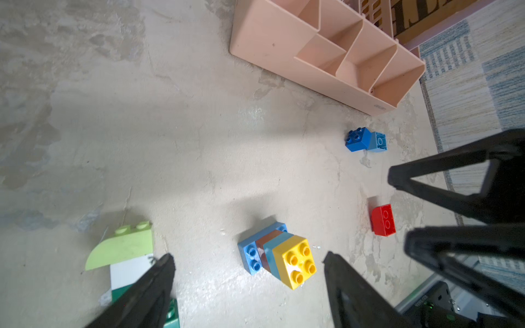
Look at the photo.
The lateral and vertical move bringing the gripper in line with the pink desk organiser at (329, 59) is 4 in to the right and 3 in up.
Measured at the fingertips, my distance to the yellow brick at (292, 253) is 4 in.
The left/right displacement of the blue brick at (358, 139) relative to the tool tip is 7 in to the right.
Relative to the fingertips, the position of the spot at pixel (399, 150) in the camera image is higher.
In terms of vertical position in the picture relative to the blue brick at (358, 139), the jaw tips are further down.
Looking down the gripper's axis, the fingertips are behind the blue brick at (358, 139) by 9 in.
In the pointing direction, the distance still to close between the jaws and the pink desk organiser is 10 in.
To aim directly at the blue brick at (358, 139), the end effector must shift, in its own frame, down.
